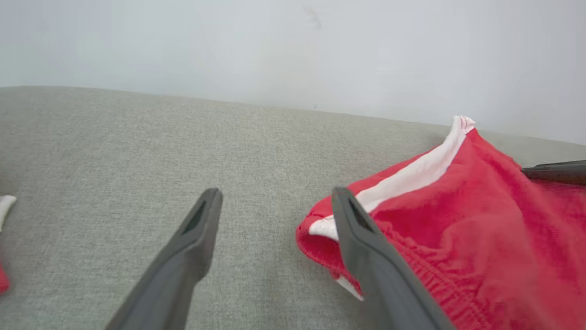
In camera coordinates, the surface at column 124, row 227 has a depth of 16.5 cm.
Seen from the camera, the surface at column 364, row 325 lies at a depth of 15.2 cm.
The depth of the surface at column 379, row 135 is 33.2 cm.
